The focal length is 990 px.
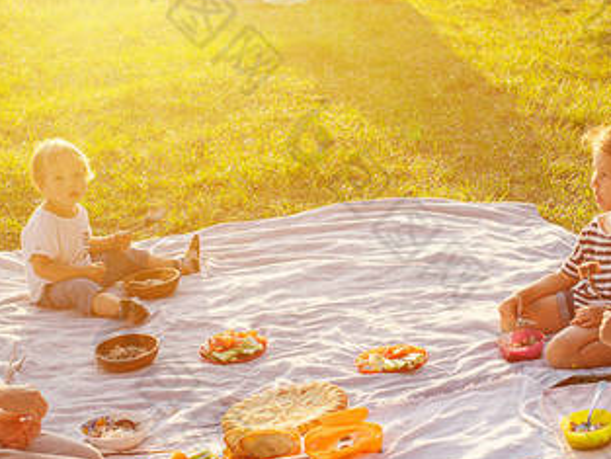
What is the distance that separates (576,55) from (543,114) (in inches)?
95.6

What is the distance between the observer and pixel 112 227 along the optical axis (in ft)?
25.1

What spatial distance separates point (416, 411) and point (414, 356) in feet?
1.41

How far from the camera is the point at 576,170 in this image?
26.7 ft

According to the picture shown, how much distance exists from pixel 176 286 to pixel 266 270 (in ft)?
2.08

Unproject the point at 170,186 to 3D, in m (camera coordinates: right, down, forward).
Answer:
(-1.13, -0.37, 8.43)

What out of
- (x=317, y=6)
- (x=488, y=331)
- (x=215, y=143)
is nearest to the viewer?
(x=488, y=331)

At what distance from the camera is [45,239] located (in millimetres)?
6078

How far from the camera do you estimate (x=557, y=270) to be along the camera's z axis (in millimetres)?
5811

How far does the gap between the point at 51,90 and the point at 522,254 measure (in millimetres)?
7151

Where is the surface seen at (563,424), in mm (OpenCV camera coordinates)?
(1136, 860, 4303)

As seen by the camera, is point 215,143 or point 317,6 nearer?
point 215,143

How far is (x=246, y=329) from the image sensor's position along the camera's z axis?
582cm

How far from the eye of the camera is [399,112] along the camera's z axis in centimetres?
1006

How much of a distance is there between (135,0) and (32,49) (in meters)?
3.63

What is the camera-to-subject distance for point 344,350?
5452 mm

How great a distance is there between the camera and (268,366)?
17.6 feet

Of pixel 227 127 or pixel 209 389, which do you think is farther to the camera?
pixel 227 127

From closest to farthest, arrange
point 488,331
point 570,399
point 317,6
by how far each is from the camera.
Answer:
point 570,399, point 488,331, point 317,6

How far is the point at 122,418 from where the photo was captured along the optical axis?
4.80 m

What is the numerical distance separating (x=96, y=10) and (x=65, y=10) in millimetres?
526

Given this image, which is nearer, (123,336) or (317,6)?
(123,336)

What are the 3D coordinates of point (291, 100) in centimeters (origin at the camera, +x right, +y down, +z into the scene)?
(-14, -140, 1071)
